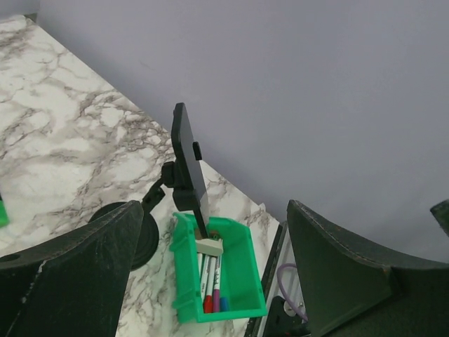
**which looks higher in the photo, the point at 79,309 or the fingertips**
The fingertips

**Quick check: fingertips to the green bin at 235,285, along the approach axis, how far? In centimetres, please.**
Roughly 7.1cm

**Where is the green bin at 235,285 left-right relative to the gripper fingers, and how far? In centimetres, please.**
Right 2.1cm

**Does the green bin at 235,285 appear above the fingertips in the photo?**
No

